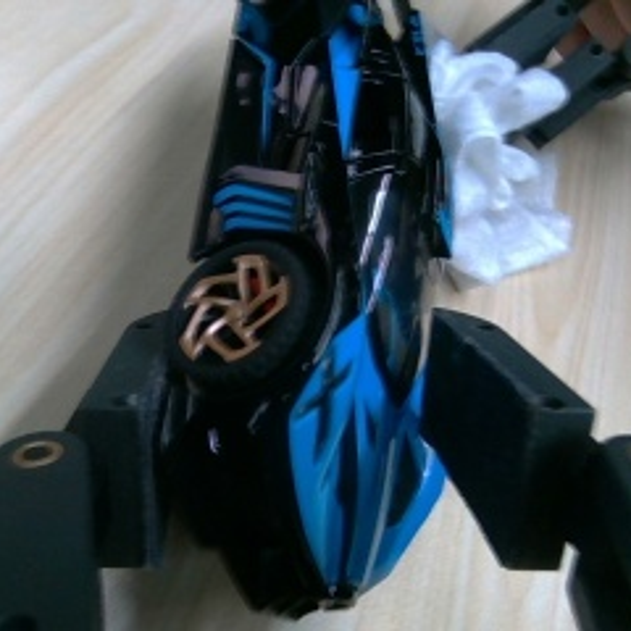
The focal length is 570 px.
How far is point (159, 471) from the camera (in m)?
0.07
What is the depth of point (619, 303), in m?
0.20
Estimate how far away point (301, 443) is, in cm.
7.3
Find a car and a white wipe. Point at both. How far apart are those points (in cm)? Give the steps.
Car: pixel (306, 477), depth: about 7.3 cm
White wipe: pixel (492, 98), depth: about 13.4 cm
Gap across the image: about 8.7 cm
Depth gap = 13.4 - 7.3 = 6.1 cm
Straight-line distance = sqrt(gap across the image^2 + depth gap^2) = sqrt(8.7^2 + 6.1^2) = 10.6 cm
